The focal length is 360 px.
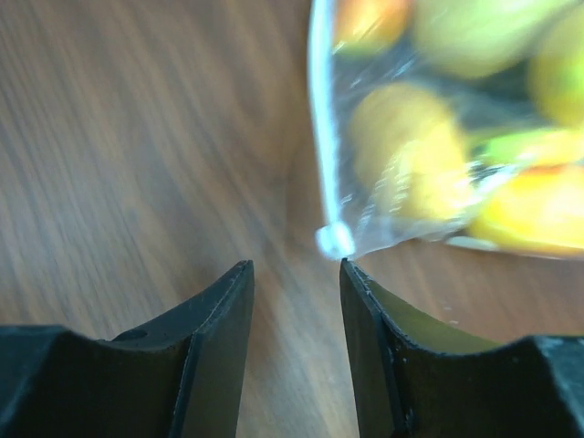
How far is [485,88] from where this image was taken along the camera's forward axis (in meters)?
0.203

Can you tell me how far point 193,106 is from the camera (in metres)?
0.212

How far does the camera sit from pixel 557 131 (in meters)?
0.185

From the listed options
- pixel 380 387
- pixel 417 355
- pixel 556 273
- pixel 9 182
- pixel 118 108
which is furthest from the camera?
pixel 556 273

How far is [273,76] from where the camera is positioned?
22.9 cm

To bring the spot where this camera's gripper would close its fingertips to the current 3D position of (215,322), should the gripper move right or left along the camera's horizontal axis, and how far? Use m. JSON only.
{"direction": "left", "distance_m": 0.019}

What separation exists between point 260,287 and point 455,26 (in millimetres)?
179

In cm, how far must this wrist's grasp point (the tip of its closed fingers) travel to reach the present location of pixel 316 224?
7.4

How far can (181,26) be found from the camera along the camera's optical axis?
218mm

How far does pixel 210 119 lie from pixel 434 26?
13.9cm

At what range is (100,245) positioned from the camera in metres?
0.186

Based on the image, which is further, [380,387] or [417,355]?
[380,387]

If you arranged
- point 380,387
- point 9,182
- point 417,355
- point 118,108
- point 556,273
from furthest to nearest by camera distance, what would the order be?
point 556,273 → point 118,108 → point 9,182 → point 380,387 → point 417,355

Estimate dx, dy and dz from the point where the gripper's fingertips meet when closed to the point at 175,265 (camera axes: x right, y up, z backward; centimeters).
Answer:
(-6.6, -0.4, -4.5)

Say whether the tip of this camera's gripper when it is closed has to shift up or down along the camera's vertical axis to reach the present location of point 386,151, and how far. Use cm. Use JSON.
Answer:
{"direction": "up", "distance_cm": 5.5}

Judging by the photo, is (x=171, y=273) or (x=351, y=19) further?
(x=351, y=19)

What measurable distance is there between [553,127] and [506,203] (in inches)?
1.76

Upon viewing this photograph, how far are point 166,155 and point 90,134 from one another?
0.134 feet

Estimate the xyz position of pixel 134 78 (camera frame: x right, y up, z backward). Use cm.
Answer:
(-9.5, 8.5, -20.5)

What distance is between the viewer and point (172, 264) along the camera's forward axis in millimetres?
194

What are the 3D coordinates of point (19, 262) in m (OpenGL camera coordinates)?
(-0.138, -0.019, -0.175)

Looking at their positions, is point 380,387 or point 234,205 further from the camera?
point 234,205

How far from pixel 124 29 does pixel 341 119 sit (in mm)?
138

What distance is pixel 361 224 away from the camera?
7.16 inches

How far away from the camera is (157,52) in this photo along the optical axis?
0.211 meters

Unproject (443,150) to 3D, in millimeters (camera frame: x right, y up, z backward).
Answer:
(72, 37, -177)

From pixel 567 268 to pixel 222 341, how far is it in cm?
28.1
